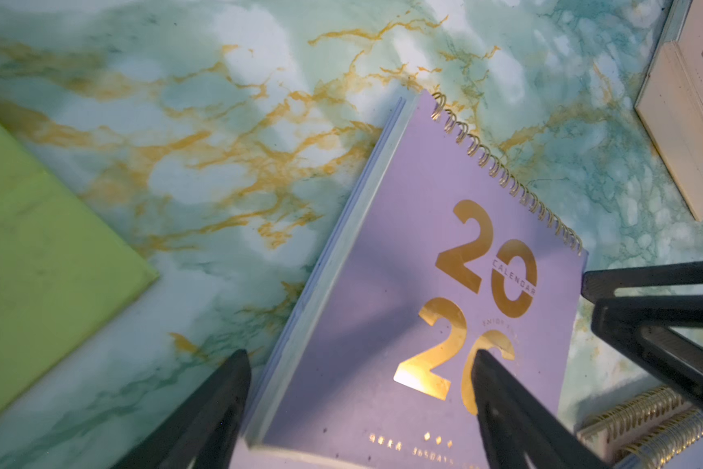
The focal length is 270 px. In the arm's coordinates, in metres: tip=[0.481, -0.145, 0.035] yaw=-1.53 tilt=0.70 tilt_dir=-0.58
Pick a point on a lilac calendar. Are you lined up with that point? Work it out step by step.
Lilac calendar: at (394, 318)
Spot straight below the gripper: (347, 356)
Gap right in the picture ≈ 0.020 m
Gap up in the picture ≈ 0.011 m
Picture right, in the arm's axes = (cos(yaw), sin(yaw)) = (cos(-1.53), sin(-1.53)) = (0.041, -0.999)
Picture up, in the arm's axes = (-sin(yaw), cos(yaw)) = (0.999, 0.041)
Move = gap right * picture right + gap up * picture up = 0.020 * (0.041, -0.999) + 0.011 * (0.999, 0.041) = (0.012, -0.020) m
New position = tip + move = (0.481, -0.145) + (0.012, -0.020) = (0.493, -0.165) m
Distance to move = sqrt(0.012^2 + (-0.020)^2) = 0.023 m
Lined up (within 0.02 m)? 0.023 >= 0.02, so no
